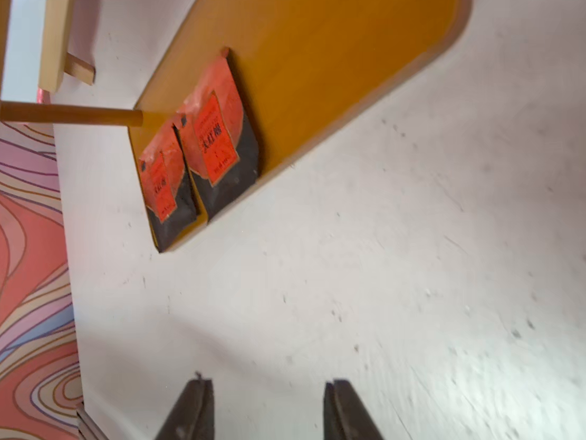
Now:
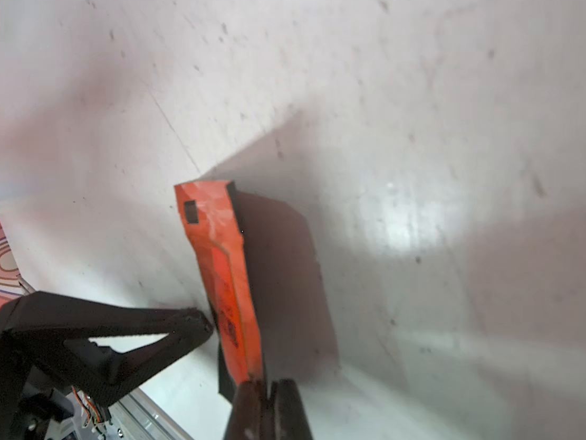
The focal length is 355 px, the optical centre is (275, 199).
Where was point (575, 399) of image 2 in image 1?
out of view
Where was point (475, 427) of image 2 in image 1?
out of view
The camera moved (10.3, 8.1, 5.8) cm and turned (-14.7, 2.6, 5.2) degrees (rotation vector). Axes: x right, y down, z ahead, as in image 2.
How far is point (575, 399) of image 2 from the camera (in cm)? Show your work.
Same point in image 1: out of view, so can't triangulate
Depth ≈ 6.7 cm
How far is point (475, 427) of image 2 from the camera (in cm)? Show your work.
Same point in image 1: out of view, so can't triangulate
Depth ≈ 8.3 cm
